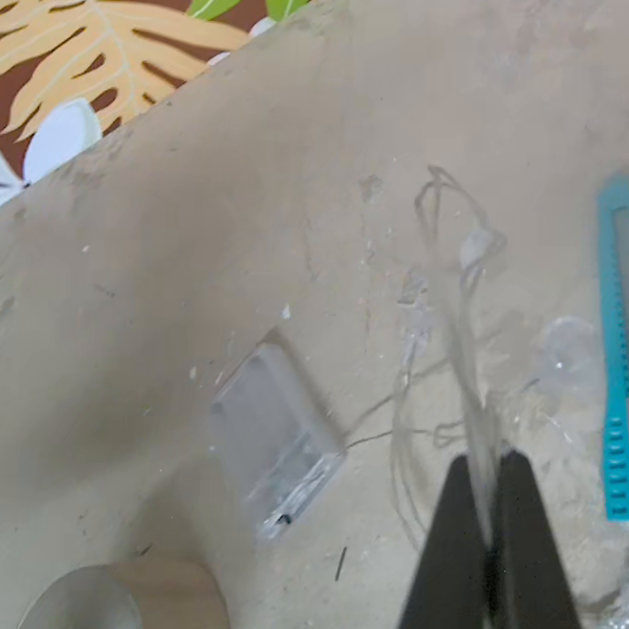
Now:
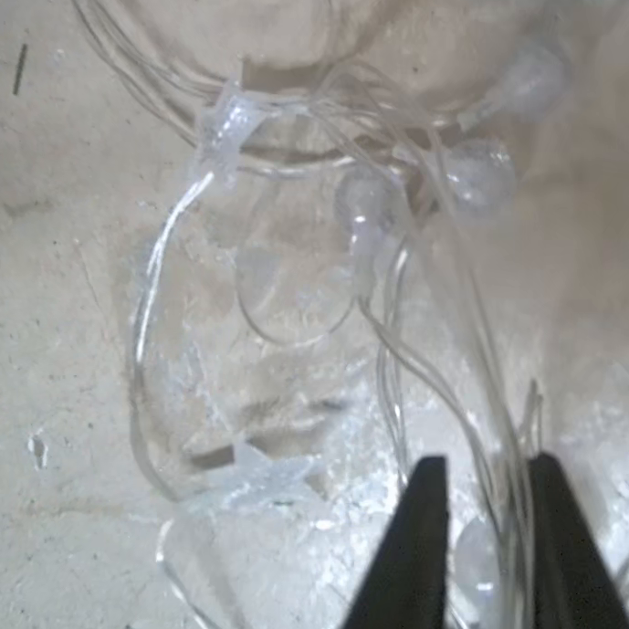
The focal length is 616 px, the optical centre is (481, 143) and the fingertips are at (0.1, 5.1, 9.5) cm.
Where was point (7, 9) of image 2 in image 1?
[337, 524]
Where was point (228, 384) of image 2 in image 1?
out of view
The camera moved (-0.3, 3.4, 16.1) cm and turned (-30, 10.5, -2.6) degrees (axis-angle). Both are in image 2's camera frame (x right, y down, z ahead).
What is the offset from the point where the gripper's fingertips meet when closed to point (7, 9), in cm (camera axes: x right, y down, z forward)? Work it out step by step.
Same point in image 1: (337, 524)
Lens distortion: small
Without the rotation = (337, 524) rotated by (30, -10.5, 2.6) degrees = (233, 162)
Parallax in x = 233 − 7 = 226 px
Pixels from centre = 233 − 481 = -248 px
Depth = (focal length × move right − pixels from centre × move ahead) / parallax = (616 × (-0.3) − (-248) × 16.1) / 226 = (-184.8 − (-3992.8)) / 226 = 3808 / 226 = 16.8 cm
Right of the camera ≈ -13.0 cm
Down from the camera ≈ -3.4 cm
From the fingertips = (right, down, depth) − fingertips = (-13.0, -3.4, 16.8) − (0.1, 5.1, 9.5) = (-13.1, -8.5, 7.3) cm
Would the fingertips close on that exact spot? no
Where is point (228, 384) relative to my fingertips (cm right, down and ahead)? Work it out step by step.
Same point in image 1: out of view, so can't triangulate
Depth by eye ≈ 16.0 cm
Right of the camera ≈ -6.6 cm
Down from the camera ≈ 5.9 cm
From the fingertips = (right, down, depth) − fingertips = (-6.6, 5.9, 16.0) − (0.1, 5.1, 9.5) = (-6.7, 0.8, 6.5) cm
Would the fingertips close on that exact spot? no
